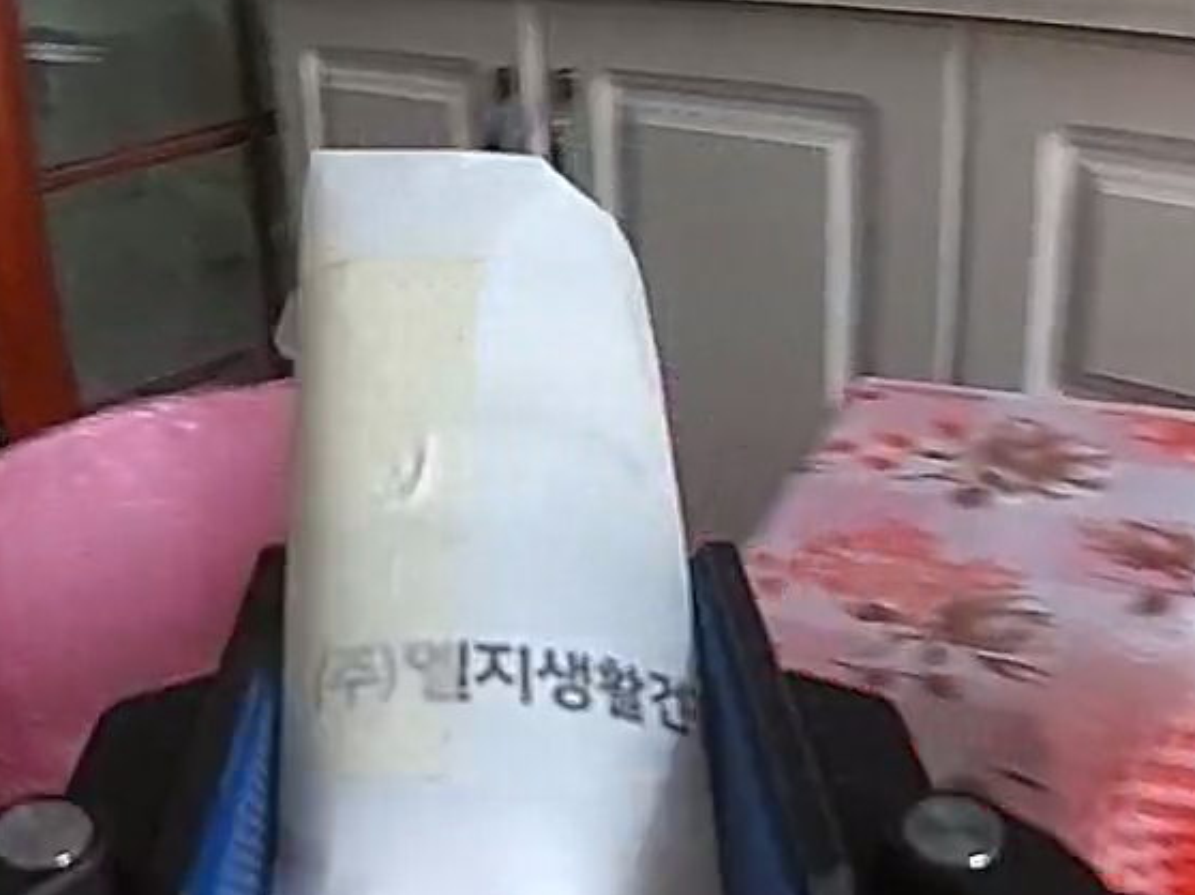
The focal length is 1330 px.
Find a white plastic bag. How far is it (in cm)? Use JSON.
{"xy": [502, 887], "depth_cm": 8.3}
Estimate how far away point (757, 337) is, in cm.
100.3
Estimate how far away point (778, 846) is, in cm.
7.8
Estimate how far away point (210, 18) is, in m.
1.511
